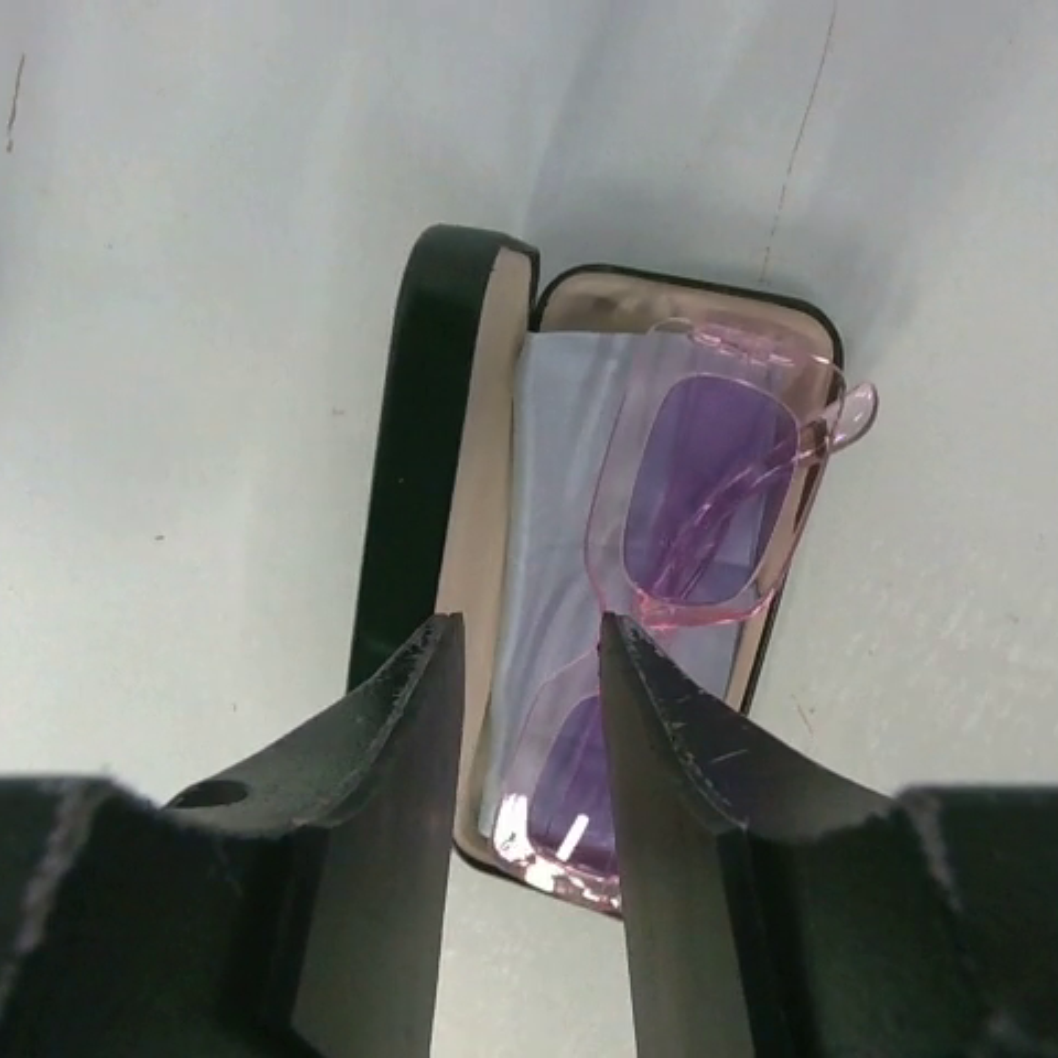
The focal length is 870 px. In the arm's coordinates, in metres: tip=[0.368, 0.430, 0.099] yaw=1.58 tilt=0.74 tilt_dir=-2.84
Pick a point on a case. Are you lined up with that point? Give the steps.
Case: at (470, 303)
Spot straight below the gripper: (600, 556)
Offset right in the image ≈ -0.006 m
Offset up in the image ≈ 0.055 m
Image right, in the arm's axes = (cos(yaw), sin(yaw)) = (cos(1.58), sin(1.58)) = (-0.009, 1.000)
Image up, in the arm's axes = (-sin(yaw), cos(yaw)) = (-1.000, -0.009)
Move = offset right × image right + offset up × image up = -0.006 × (-0.009, 1.000) + 0.055 × (-1.000, -0.009) = (-0.055, -0.006) m
New position = tip + move = (0.368, 0.430) + (-0.055, -0.006) = (0.313, 0.424) m
Distance to move = √((-0.055)² + (-0.006)²) = 0.055 m
Lined up (within 0.02 m)? 0.055 ≥ 0.02, so no
